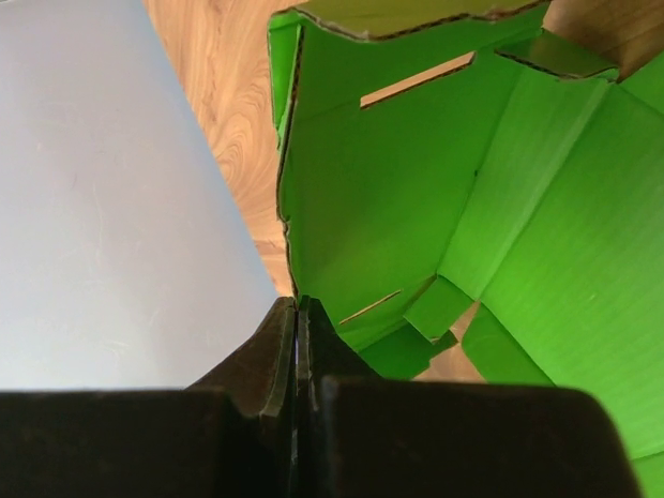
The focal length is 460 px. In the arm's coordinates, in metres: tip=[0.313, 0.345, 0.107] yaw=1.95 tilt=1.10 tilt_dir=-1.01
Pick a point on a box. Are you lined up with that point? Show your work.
Box: pixel (516, 182)
Spot straight below the gripper: (497, 204)
Error right in the image ≈ 0.001 m
Error up in the image ≈ 0.010 m
Image right, in the arm's axes = (cos(yaw), sin(yaw)) = (cos(1.95), sin(1.95)) = (-0.370, 0.929)
Image up, in the arm's axes = (-sin(yaw), cos(yaw)) = (-0.929, -0.370)
Move = error right × image right + error up × image up = 0.001 × (-0.370, 0.929) + 0.010 × (-0.929, -0.370) = (-0.010, -0.003) m
Goal = tip + move = (0.313, 0.345) + (-0.010, -0.003) = (0.303, 0.342) m
Length of the move = √((-0.010)² + (-0.003)²) = 0.010 m
Lined up (within 0.02 m)? 0.010 < 0.02, so yes
